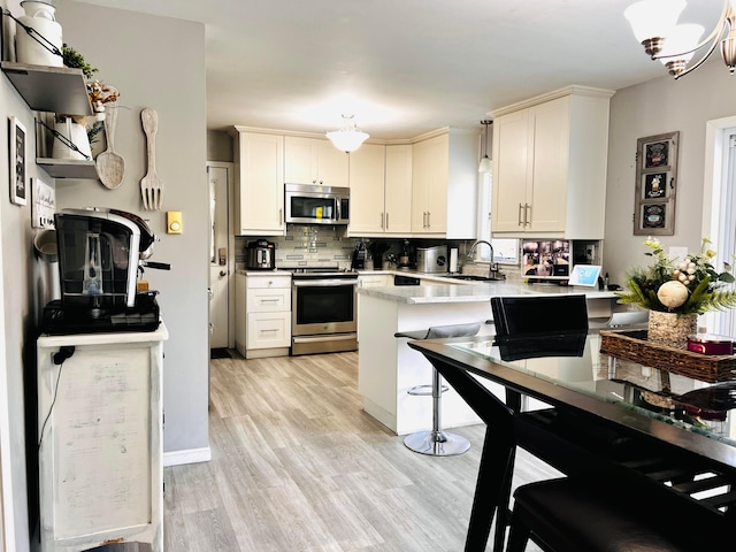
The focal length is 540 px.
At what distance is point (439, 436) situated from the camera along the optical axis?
329 cm

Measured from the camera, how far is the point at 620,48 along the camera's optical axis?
319 centimetres

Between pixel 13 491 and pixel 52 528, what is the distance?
0.38 meters

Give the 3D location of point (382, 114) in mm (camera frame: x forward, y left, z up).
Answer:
(4930, -132, 1488)

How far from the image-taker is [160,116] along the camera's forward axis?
284 cm

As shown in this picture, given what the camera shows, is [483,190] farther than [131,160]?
Yes

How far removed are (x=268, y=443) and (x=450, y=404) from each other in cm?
120

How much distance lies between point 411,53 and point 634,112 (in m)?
1.82

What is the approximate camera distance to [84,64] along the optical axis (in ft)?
7.02

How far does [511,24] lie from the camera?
9.45 ft

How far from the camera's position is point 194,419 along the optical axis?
3.01 meters

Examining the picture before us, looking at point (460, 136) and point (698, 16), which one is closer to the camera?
point (698, 16)

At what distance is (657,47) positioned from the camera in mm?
1844

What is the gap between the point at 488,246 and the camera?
5.77 m

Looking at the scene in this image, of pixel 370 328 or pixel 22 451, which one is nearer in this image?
pixel 22 451

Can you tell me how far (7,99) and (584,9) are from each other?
2540mm

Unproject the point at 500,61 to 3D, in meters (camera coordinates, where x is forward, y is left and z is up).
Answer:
(3.46, -0.86, 1.39)

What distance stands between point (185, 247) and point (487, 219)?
3634 mm

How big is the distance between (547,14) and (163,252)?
93.2 inches

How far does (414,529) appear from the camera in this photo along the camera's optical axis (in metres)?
2.32

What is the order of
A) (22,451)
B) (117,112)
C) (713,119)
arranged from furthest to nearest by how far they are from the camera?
1. (713,119)
2. (117,112)
3. (22,451)

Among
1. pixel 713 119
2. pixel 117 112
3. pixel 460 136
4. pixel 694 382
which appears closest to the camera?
pixel 694 382

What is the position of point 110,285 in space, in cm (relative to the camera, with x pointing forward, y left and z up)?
(202, 97, -4)
